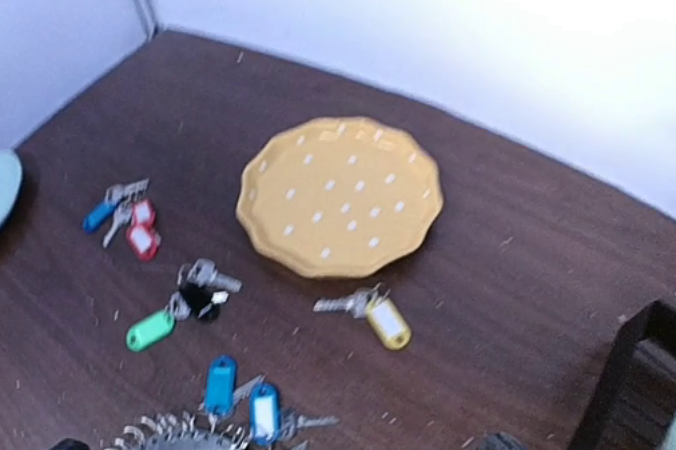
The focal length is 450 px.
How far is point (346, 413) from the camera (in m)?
0.330
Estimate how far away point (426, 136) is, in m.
0.490
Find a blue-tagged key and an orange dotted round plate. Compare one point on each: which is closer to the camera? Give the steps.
Blue-tagged key: at (263, 397), depth ≈ 34.2 cm
Orange dotted round plate: at (341, 196), depth ≈ 44.1 cm
Compare the depths: 34.2 < 44.1
Closer: blue-tagged key
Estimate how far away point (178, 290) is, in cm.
41.6
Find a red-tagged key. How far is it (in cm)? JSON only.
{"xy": [144, 241], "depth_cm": 45.1}
